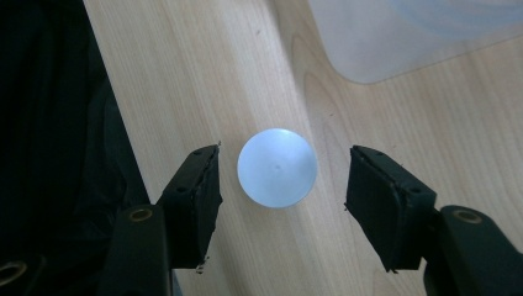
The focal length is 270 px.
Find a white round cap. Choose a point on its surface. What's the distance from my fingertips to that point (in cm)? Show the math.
Where the fingertips would meet: pixel (282, 163), depth ≈ 11.2 cm
White round cap: pixel (276, 160), depth ≈ 13.5 cm
Ahead = object depth - fingertip depth = 13.5 - 11.2 = 2.3 cm
Right of the fingertips ≈ -0.1 cm
Down from the fingertips ≈ 0.0 cm
Straight-line distance = √(ahead² + right² + down²) = √(2.3² + (-0.1)² + 0.0²) = 2.3 cm
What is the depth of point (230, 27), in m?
0.190
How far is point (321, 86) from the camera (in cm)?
19.0
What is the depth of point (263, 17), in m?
0.190
